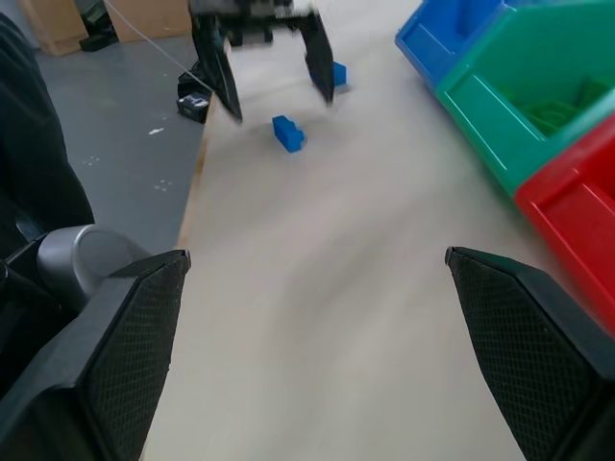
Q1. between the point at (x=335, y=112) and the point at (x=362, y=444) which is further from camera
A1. The point at (x=335, y=112).

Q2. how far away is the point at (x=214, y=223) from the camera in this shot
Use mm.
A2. About 232 millimeters.

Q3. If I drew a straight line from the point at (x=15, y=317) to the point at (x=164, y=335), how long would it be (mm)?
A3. About 267 millimeters.

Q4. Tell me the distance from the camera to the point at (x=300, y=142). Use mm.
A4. About 278 millimeters.

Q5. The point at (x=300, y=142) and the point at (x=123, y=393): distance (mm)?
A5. About 235 millimeters.

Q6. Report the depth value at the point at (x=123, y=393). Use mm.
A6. About 63 millimeters.

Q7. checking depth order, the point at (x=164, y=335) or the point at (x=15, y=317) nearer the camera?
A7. The point at (x=164, y=335).

